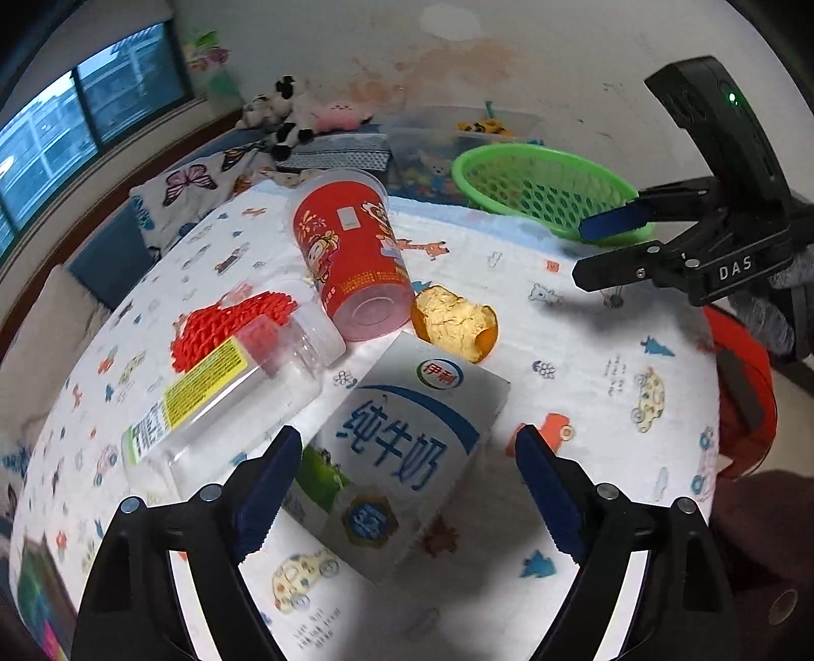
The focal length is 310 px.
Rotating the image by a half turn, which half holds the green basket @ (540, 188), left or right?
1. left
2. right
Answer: 1
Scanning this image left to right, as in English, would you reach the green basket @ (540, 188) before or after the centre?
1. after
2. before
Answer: 1
